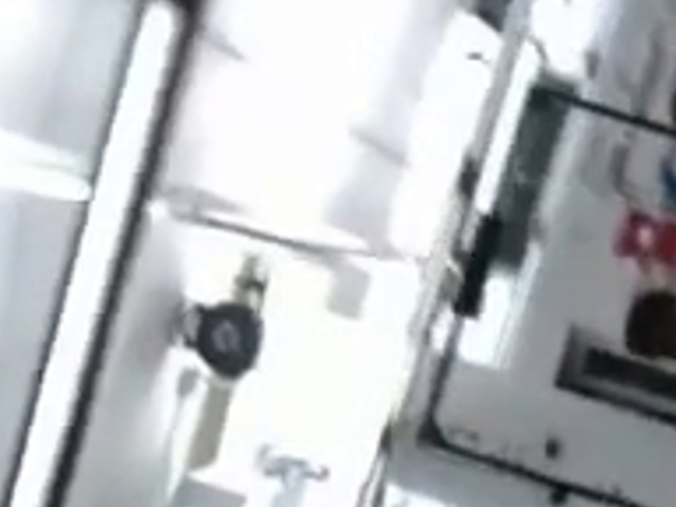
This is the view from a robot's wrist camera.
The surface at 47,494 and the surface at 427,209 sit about 3.10 m from each other.
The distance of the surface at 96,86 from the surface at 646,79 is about 2.32 m.
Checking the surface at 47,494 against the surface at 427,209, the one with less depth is the surface at 47,494.
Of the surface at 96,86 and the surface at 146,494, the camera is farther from the surface at 146,494.
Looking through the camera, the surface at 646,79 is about 4.80 m away.
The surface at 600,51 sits 4.89 m from the camera.
